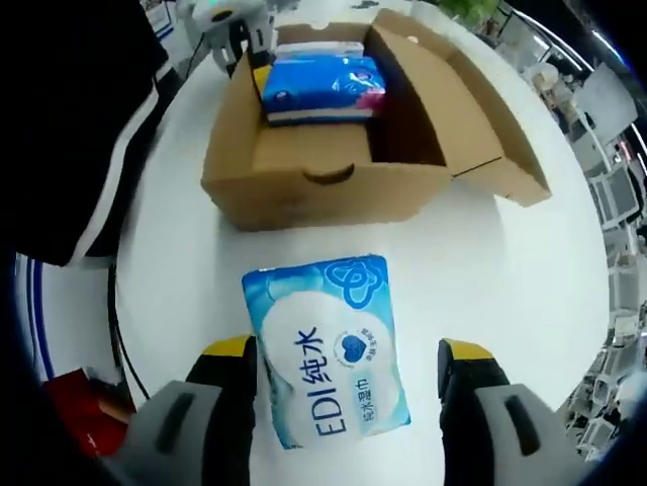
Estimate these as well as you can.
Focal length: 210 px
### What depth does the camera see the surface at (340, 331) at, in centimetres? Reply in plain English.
The surface at (340, 331) has a depth from the camera of 11.4 centimetres.

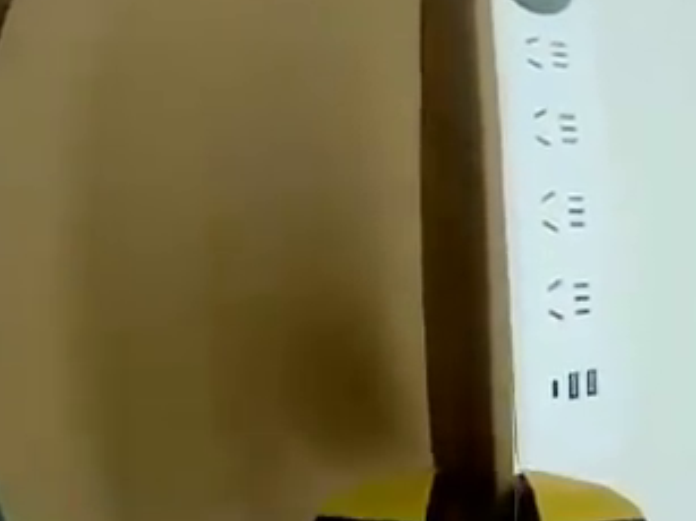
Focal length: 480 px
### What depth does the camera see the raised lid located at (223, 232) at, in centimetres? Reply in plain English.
The raised lid located at (223, 232) has a depth from the camera of 14.9 centimetres.

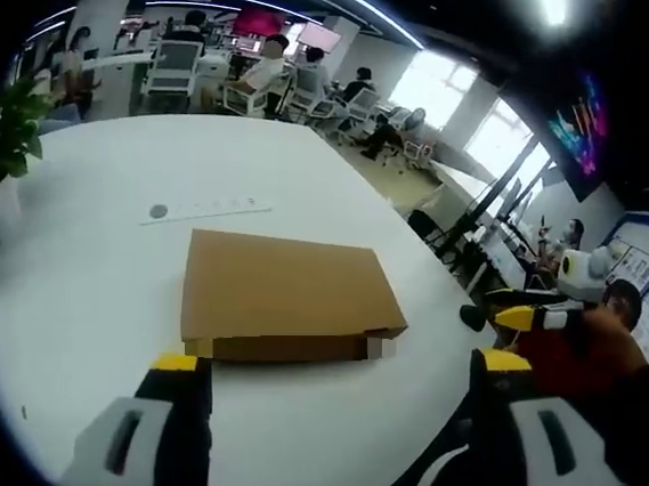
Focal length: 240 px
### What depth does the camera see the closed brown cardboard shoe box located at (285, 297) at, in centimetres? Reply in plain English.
The closed brown cardboard shoe box located at (285, 297) has a depth from the camera of 28.2 centimetres.

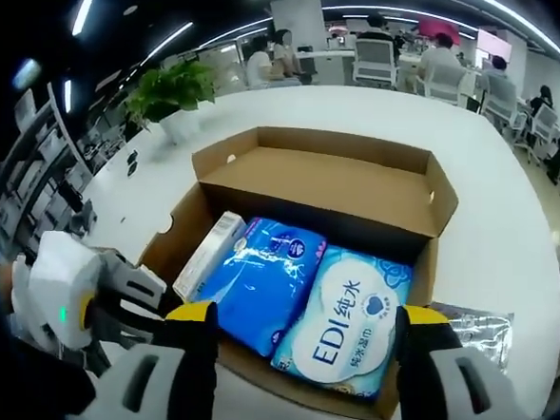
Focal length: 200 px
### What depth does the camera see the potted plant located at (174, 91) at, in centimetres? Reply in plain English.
The potted plant located at (174, 91) has a depth from the camera of 51.1 centimetres.

